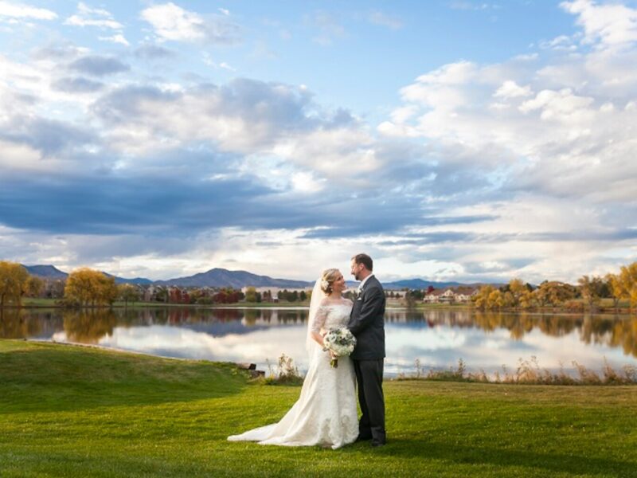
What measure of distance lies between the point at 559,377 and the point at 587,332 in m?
40.3

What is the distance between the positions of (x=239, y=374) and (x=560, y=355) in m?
24.8

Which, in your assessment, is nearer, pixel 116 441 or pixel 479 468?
pixel 479 468

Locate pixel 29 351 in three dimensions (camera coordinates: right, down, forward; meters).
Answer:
(-11.11, 4.34, 22.69)

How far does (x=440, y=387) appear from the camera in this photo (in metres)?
17.6

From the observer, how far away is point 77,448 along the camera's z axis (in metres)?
10.3

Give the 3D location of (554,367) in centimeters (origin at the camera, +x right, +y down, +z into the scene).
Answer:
(1309, 713, 3269)

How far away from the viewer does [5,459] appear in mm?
7750

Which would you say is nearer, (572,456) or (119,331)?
(572,456)

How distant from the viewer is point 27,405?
51.0 feet

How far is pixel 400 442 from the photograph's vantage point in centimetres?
977

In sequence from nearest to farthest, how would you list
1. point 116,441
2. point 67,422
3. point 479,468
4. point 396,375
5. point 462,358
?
point 479,468, point 116,441, point 67,422, point 396,375, point 462,358

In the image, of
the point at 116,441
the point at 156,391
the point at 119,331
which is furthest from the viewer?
the point at 119,331

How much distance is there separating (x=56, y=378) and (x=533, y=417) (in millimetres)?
14947

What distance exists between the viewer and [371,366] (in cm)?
953

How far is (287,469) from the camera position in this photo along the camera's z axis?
797 cm

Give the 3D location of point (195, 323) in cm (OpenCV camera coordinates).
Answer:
(-1575, 1086, 7544)

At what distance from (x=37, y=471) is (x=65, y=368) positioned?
14707 millimetres

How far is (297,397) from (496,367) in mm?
20123

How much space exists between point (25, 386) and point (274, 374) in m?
9.98

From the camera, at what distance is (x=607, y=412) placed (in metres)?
12.1

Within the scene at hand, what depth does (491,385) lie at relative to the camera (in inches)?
773

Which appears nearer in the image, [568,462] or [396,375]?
[568,462]
